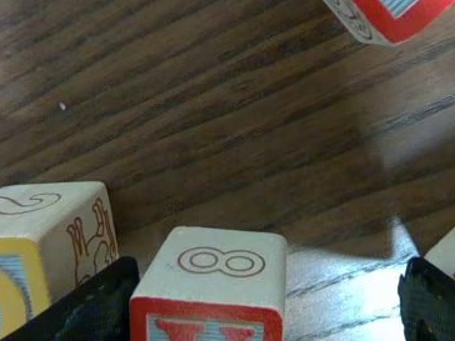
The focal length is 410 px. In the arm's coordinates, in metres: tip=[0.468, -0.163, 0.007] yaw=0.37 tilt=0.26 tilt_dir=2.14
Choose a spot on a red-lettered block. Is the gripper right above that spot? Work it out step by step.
Red-lettered block: at (204, 292)
Going straight down, the gripper lands at: (263, 281)
Error right in the image ≈ -0.010 m
Error up in the image ≈ 0.007 m, after correcting for the viewing angle (in raw pixels, the point is below the landing spot)
Image right, in the arm's axes = (cos(yaw), sin(yaw)) = (cos(0.37), sin(0.37)) = (0.932, 0.362)
Image up, in the arm's axes = (-sin(yaw), cos(yaw)) = (-0.362, 0.932)
Move = error right · image right + error up · image up = -0.010 · (0.932, 0.362) + 0.007 · (-0.362, 0.932) = (-0.012, 0.003) m
Target = tip + move = (0.468, -0.163) + (-0.012, 0.003) = (0.456, -0.160) m
Length of the move = √((-0.012)² + 0.003²) = 0.012 m
Lined up (within 0.02 m)? 0.012 < 0.02, so yes
